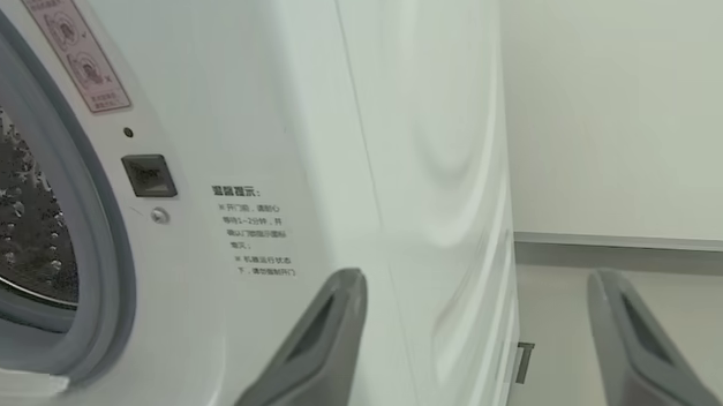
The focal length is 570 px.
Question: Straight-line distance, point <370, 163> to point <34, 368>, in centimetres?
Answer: roughly 28.0 cm

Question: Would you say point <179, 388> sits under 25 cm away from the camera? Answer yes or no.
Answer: no

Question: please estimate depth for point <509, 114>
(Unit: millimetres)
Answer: roughly 834 mm

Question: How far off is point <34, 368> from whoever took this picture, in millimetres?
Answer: roughly 396 mm

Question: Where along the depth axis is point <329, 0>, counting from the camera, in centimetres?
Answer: roughly 25.0 cm

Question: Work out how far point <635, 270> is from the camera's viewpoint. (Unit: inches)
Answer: roughly 35.8 in

